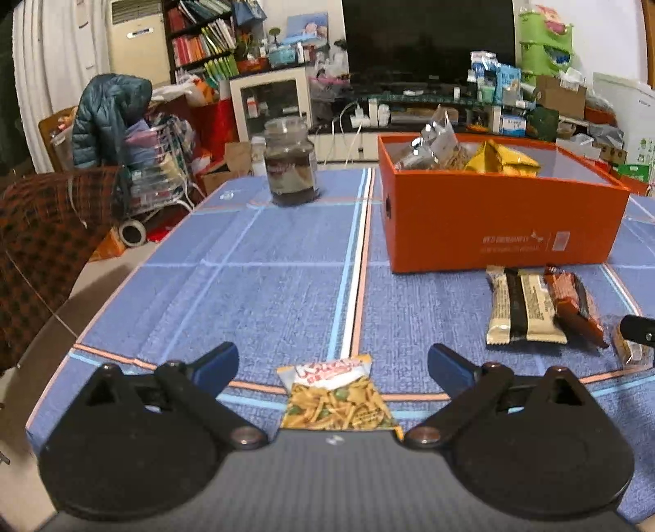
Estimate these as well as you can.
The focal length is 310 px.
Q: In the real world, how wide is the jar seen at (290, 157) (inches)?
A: 2.9 inches
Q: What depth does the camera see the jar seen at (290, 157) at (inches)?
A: 16.3 inches
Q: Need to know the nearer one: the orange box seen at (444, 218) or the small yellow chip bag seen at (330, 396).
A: the small yellow chip bag
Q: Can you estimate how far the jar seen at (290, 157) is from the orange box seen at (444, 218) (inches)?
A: 10.1 inches
